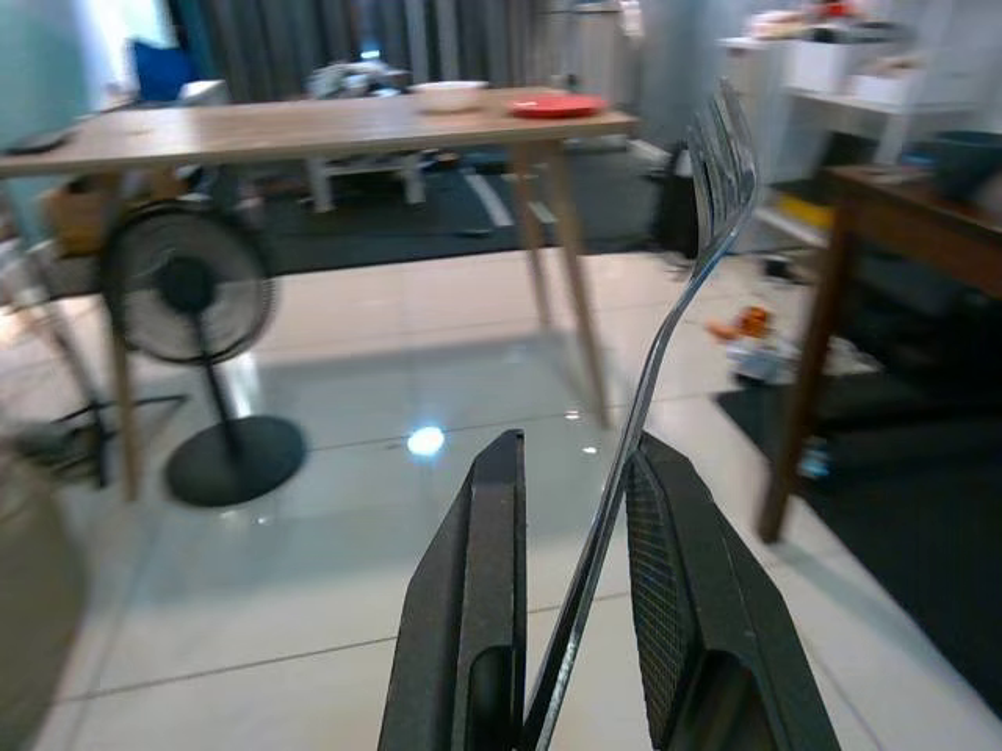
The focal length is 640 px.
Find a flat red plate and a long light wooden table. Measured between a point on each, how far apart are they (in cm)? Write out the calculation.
Flat red plate: at (558, 107), depth ≈ 113.1 cm
Long light wooden table: at (281, 135), depth ≈ 108.4 cm
Offset in the image plane ≈ 48.3 cm
Depth offset = 113.1 - 108.4 = 4.7 cm
Straight-line distance = sqrt(offset in the image plane^2 + depth offset^2) = sqrt(48.3^2 + 4.7^2) = 48.5 cm
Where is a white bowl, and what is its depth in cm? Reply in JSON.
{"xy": [450, 94], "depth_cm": 121.3}
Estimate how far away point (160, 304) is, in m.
1.138
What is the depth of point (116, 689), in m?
0.905
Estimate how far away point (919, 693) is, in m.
0.872
